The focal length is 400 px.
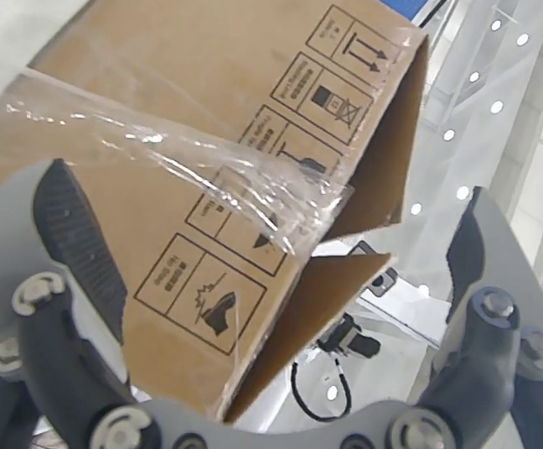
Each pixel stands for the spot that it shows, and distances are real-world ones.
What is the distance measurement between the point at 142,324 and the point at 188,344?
0.069 ft

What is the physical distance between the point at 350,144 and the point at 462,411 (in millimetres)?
154

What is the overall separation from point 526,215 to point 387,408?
592.3cm

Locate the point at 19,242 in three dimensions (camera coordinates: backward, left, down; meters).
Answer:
(-0.086, 0.054, 0.004)

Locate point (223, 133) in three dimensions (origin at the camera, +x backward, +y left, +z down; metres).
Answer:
(-0.192, 0.023, -0.045)

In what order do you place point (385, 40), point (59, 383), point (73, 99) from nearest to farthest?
point (59, 383) < point (73, 99) < point (385, 40)

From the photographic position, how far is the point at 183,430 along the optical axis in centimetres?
6.5

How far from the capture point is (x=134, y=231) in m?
0.180

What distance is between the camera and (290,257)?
190mm

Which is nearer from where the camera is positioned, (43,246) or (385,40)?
(43,246)

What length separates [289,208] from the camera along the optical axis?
0.633ft

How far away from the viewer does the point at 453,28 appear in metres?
6.080

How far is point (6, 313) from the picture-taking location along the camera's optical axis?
0.083 m

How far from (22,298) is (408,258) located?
22.474 ft

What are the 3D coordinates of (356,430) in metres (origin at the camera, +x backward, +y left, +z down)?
(-0.065, -0.013, 0.031)

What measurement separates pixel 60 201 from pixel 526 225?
5929mm

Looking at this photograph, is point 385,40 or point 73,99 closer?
point 73,99

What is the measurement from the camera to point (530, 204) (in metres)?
5.035

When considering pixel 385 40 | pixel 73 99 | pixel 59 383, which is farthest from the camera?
pixel 385 40

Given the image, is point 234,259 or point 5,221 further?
point 234,259

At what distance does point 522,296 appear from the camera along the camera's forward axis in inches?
3.44

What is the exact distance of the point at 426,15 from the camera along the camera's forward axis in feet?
8.847
